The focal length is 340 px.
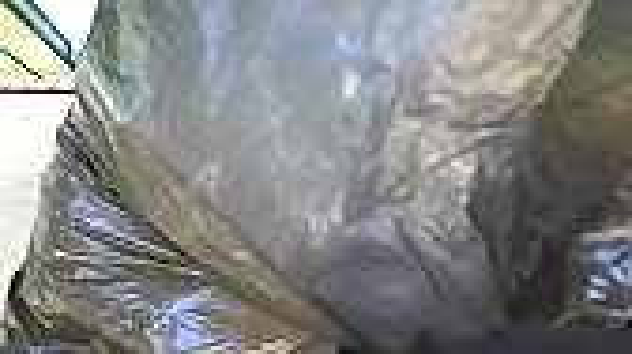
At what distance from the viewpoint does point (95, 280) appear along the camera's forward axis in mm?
144

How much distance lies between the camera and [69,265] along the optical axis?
14.7 cm
